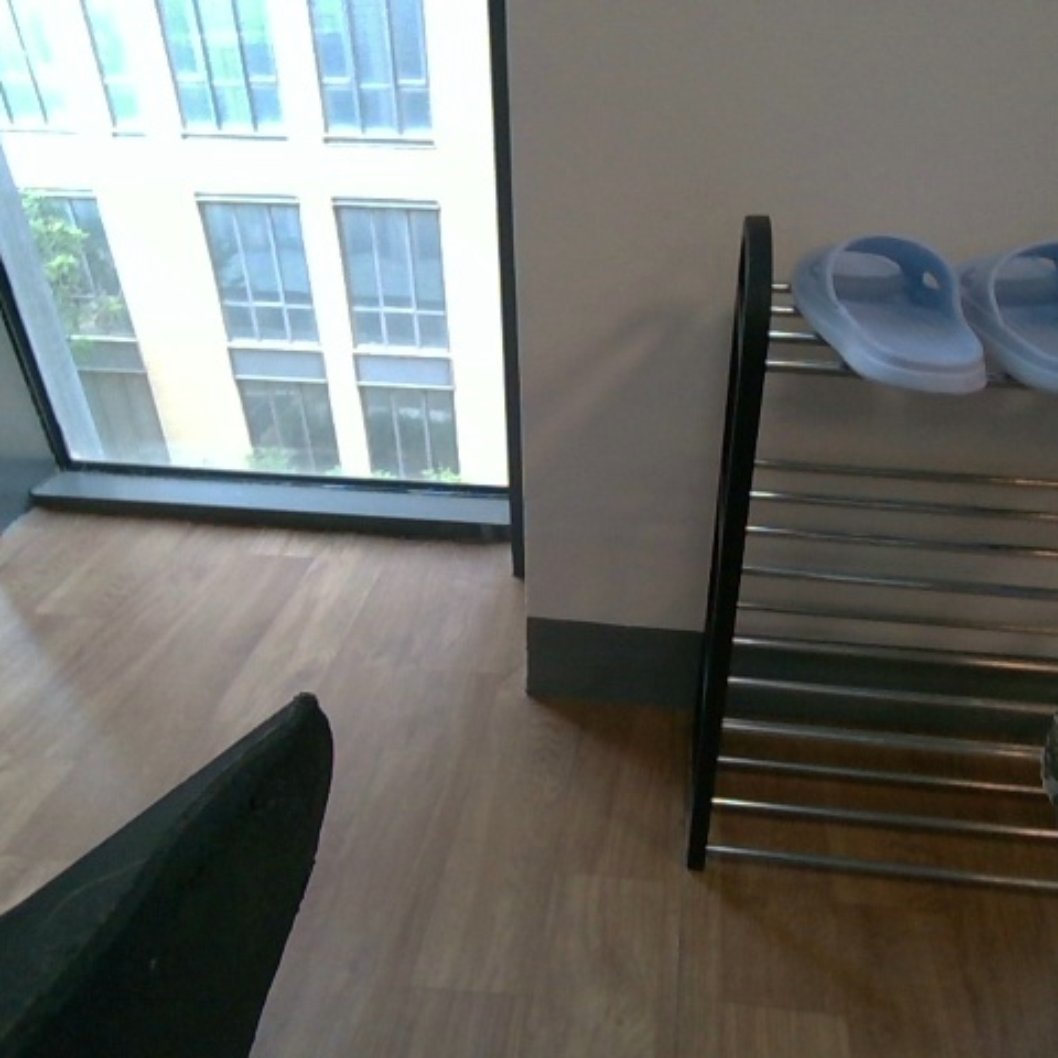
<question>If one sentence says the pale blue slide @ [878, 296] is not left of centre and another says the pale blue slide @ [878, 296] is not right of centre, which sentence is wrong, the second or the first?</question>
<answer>the second</answer>
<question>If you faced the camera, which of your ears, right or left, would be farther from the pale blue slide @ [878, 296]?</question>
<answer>right</answer>
